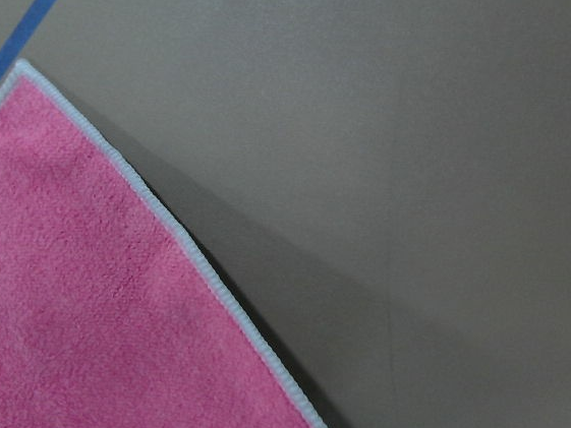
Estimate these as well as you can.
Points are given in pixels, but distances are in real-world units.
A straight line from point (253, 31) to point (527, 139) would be 123mm long.
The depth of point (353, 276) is 196mm.
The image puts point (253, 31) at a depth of 208mm.
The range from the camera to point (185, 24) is 216mm.
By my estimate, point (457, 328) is 186mm from the camera.
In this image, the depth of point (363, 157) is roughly 196mm.
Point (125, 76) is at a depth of 224mm.
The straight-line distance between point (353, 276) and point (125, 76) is 141mm.
